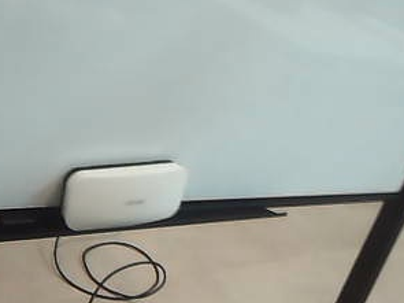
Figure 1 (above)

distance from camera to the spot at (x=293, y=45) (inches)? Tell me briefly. Seen from the camera, the spot at (x=293, y=45) lies at a depth of 26.6 in.
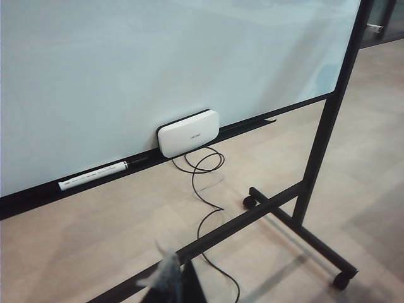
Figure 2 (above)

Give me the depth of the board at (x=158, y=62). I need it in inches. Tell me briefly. In this image, the depth of the board at (x=158, y=62) is roughly 18.0 in.
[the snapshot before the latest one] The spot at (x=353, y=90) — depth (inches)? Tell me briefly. The depth of the spot at (x=353, y=90) is 30.4 in.
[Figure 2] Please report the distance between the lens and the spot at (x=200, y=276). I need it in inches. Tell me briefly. The distance between the lens and the spot at (x=200, y=276) is 41.8 in.
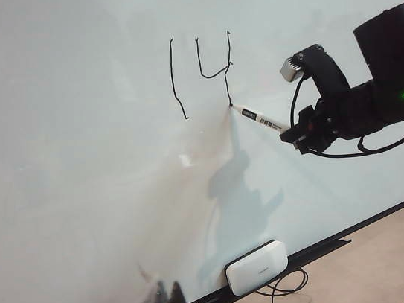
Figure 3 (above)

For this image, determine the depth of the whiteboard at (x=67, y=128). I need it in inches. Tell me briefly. The z-distance from the camera to the whiteboard at (x=67, y=128) is 18.3 in.
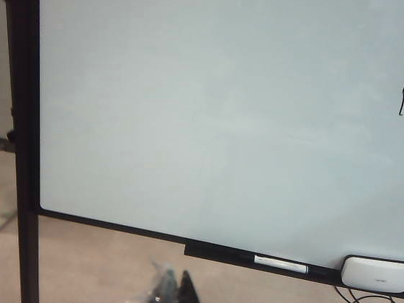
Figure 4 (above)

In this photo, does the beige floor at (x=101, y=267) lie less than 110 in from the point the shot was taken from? yes
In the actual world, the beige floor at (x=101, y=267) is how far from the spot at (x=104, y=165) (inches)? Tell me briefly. The 3D distance between the beige floor at (x=101, y=267) and the spot at (x=104, y=165) comes to 38.9 in.
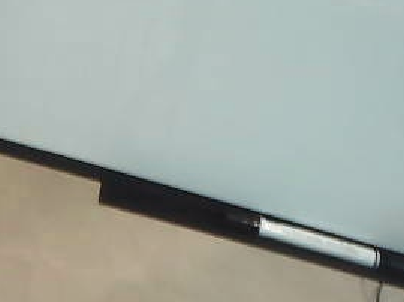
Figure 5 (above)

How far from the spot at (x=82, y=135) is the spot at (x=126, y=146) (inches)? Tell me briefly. The distance of the spot at (x=126, y=146) from the spot at (x=82, y=135) is about 1.4 in.
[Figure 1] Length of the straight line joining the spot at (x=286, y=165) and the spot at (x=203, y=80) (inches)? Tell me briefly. The Euclidean distance from the spot at (x=286, y=165) to the spot at (x=203, y=80) measures 7.8 in.
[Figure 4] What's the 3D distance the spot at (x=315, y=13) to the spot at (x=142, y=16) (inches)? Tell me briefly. The Euclidean distance from the spot at (x=315, y=13) to the spot at (x=142, y=16) measures 10.1 in.
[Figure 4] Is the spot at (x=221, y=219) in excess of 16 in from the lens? yes
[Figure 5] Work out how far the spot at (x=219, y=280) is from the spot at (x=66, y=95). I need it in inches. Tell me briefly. The spot at (x=66, y=95) lies at a distance from the spot at (x=219, y=280) of about 42.8 in.
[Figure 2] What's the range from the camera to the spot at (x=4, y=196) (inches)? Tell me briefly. The spot at (x=4, y=196) is at a depth of 16.3 in.
